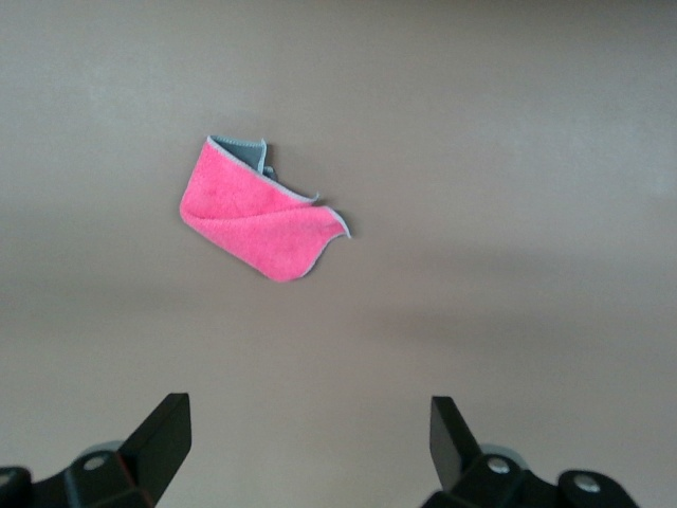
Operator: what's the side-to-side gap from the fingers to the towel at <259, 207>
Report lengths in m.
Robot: Close to 0.078 metres left.
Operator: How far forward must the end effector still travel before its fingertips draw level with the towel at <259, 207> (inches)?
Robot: The towel at <259, 207>: 12.2 inches.
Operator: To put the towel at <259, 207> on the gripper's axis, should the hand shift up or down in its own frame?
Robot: It's up in the gripper's frame.
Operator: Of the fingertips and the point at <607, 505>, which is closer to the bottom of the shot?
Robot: The point at <607, 505> is nearer the bottom of the shot than the fingertips.
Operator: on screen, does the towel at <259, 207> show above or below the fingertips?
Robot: In the image, the towel at <259, 207> is above the fingertips.
